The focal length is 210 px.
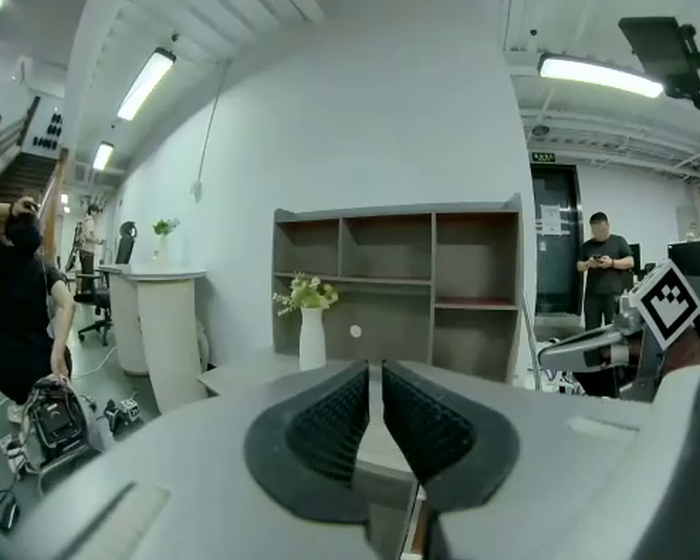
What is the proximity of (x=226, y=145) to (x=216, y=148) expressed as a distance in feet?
0.439

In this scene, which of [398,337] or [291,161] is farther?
[291,161]

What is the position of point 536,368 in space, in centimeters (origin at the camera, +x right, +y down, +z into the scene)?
(55.5, 29.0, 49.8)

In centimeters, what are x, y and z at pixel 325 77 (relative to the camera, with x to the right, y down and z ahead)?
(-15.8, -106.3, 85.2)

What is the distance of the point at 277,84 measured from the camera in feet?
3.293

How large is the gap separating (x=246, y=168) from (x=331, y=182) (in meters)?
0.634

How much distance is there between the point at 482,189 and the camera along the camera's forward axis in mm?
613

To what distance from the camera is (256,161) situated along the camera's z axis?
1075 millimetres

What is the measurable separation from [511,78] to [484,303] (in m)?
2.363

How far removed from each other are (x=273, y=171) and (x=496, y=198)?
104.3 cm

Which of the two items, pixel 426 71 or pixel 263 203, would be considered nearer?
pixel 426 71

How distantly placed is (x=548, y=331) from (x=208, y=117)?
475.6 cm

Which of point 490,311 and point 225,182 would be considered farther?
point 225,182

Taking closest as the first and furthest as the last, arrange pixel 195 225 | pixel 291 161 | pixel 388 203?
pixel 388 203, pixel 291 161, pixel 195 225

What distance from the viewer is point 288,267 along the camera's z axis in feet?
3.015

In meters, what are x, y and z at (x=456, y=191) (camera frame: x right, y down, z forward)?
(0.371, -0.309, 0.652)

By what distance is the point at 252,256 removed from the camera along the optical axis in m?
1.104

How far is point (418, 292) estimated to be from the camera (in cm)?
72.2

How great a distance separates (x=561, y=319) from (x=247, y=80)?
183.73 inches

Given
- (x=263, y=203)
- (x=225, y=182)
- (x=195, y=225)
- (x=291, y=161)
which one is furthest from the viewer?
(x=195, y=225)

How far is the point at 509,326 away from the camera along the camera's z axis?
0.563 metres

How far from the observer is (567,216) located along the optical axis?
2.273m

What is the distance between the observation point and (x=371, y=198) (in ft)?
2.612
